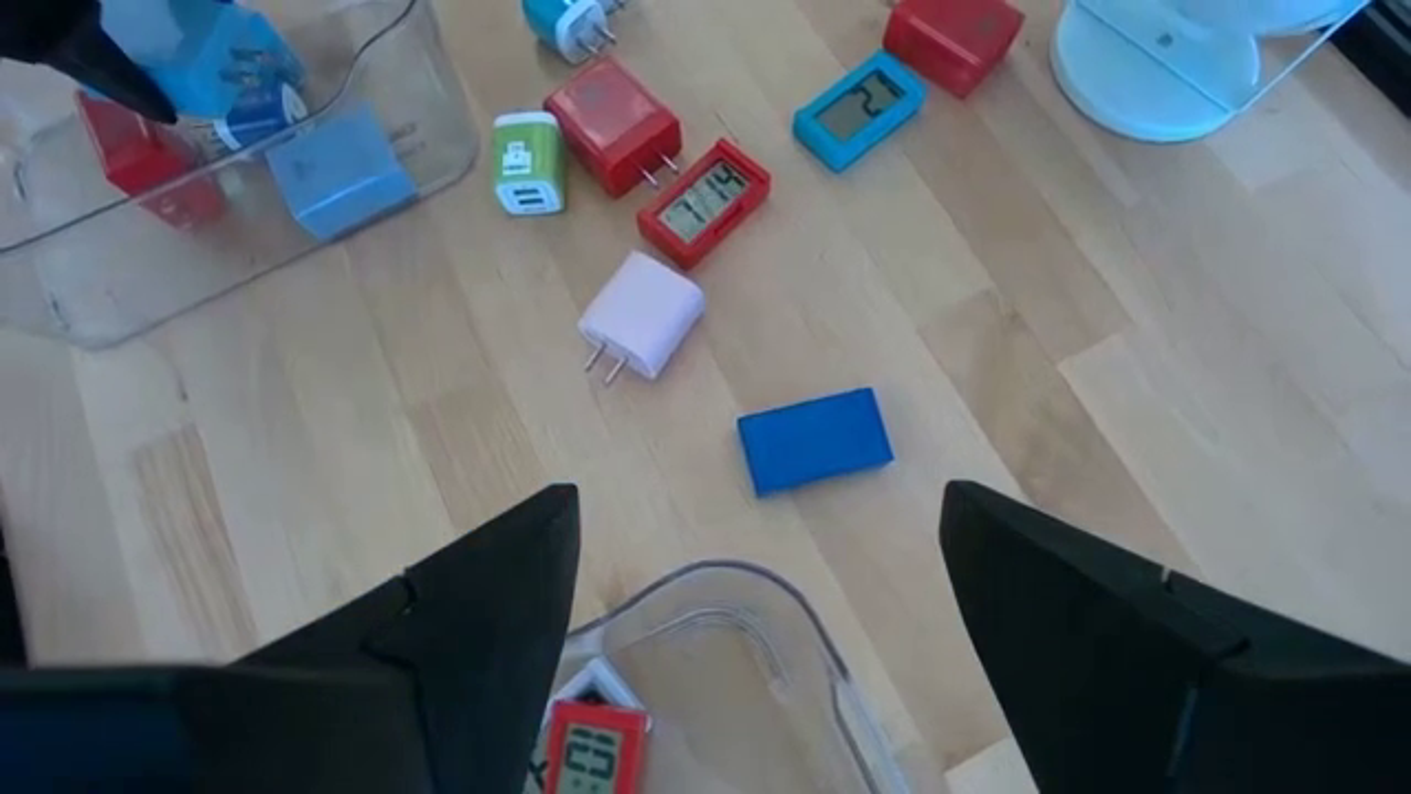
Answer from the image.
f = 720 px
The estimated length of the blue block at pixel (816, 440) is 2.5 inches.
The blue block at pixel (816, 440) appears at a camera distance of 12.4 inches.
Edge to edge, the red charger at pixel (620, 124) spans 2.5 inches.
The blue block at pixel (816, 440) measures 1.3 inches across.
